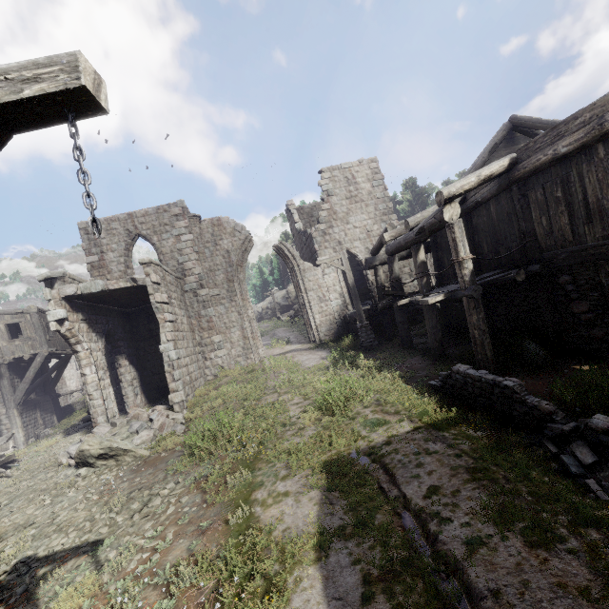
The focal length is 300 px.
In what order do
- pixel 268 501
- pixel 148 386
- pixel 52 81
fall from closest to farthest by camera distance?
pixel 52 81, pixel 268 501, pixel 148 386

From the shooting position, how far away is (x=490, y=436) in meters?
5.47

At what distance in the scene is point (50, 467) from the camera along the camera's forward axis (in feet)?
34.4

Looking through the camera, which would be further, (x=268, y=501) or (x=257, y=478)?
(x=257, y=478)

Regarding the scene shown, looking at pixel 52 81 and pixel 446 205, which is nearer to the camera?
pixel 52 81

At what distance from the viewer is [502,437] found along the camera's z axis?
16.0 feet

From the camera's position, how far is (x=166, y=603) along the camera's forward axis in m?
3.81

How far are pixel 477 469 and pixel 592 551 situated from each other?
1.57 m

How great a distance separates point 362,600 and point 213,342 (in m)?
15.6

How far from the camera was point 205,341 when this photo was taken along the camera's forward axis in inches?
693

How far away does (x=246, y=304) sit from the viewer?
18531mm

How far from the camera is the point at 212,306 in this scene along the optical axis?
18.0m

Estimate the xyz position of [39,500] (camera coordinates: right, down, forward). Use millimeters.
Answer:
(-7058, 5208, 8109)

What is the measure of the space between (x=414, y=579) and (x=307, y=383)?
8297 millimetres

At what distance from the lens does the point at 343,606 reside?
313 centimetres

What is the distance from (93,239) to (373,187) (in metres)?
17.5

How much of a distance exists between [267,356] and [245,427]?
10054 millimetres

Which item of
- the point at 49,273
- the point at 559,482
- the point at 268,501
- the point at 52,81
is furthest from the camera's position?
the point at 49,273

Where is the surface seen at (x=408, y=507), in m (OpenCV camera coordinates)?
(1.45, 2.82, 4.23)

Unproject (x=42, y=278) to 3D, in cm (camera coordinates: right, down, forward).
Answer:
(-967, -97, 1123)

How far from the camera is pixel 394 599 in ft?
10.1

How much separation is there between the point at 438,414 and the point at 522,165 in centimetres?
685

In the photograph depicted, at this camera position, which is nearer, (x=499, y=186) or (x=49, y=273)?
(x=499, y=186)
